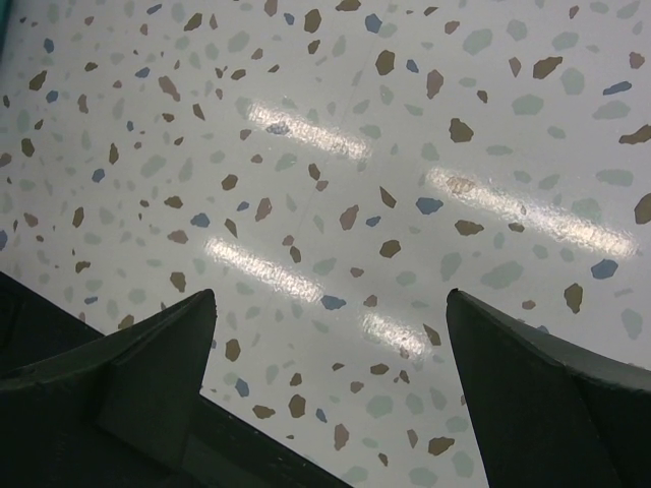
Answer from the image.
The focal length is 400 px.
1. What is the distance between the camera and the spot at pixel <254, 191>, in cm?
33 cm
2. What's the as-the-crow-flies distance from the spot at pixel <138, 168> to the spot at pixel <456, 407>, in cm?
33 cm
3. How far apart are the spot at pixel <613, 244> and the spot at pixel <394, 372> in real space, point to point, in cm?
17 cm
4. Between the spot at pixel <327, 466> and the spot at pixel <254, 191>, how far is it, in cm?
23 cm
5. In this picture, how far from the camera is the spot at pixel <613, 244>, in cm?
26 cm
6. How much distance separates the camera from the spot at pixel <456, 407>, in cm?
28 cm
